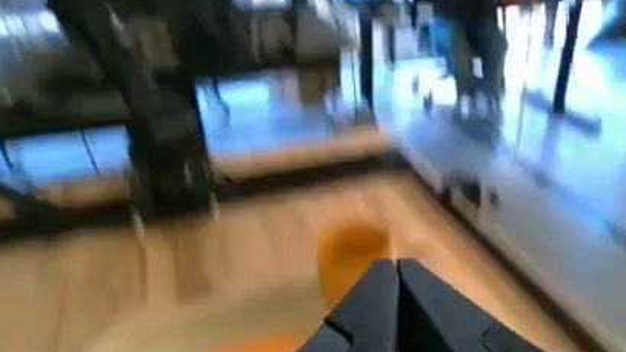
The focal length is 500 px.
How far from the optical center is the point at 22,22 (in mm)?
2931

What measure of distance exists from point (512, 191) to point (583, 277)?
71.5cm

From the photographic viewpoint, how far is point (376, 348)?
65mm

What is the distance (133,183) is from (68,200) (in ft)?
0.299

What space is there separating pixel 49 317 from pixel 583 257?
79.75 inches

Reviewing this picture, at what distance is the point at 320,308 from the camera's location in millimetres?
554

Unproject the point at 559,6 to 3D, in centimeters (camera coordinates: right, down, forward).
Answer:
(142.7, -98.1, 281.2)

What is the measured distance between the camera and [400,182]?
80.6 cm

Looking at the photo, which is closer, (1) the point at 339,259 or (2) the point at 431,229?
(1) the point at 339,259

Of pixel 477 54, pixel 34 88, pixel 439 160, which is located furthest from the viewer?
pixel 477 54

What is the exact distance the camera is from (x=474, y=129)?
3258 millimetres

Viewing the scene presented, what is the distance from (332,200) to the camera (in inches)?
29.98

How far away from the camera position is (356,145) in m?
0.914

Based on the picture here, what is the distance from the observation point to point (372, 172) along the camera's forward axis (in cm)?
83.7

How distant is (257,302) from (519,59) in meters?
3.774

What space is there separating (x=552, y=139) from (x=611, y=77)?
1402 millimetres

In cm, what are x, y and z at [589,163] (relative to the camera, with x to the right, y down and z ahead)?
(158.2, -7.1, 273.0)

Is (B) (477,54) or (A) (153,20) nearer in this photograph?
(A) (153,20)

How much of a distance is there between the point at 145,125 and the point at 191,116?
6.3cm

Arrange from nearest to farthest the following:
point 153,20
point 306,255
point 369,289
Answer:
point 369,289
point 153,20
point 306,255

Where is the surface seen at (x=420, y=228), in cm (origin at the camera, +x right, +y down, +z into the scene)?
(15.1, 7.3, 68.5)

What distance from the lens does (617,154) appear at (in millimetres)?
2819

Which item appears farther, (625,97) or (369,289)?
(625,97)
